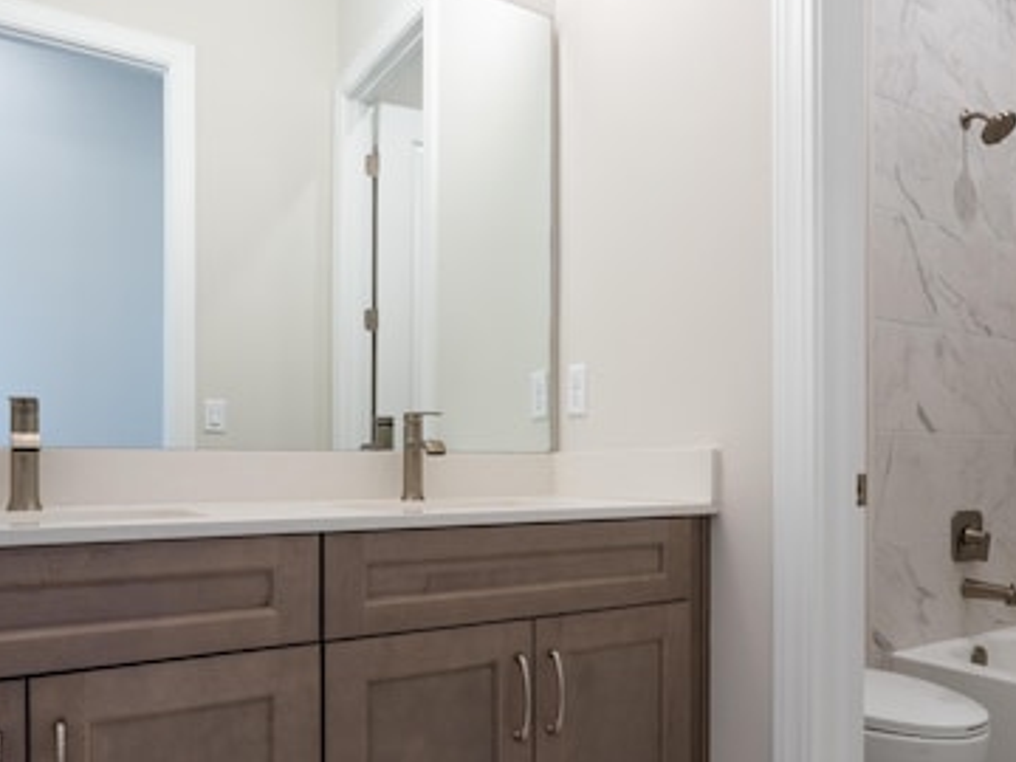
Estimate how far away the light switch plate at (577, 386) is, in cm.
192.0
